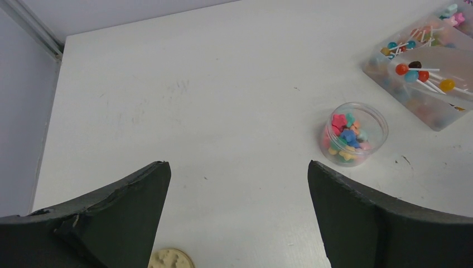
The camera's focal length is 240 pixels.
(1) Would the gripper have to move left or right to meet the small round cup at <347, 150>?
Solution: right
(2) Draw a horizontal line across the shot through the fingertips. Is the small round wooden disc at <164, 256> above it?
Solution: no
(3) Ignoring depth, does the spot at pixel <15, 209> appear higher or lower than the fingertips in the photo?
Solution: lower
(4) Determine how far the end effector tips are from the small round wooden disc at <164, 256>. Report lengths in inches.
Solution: around 10.5 in
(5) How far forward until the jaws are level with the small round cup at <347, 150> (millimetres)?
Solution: around 122 mm
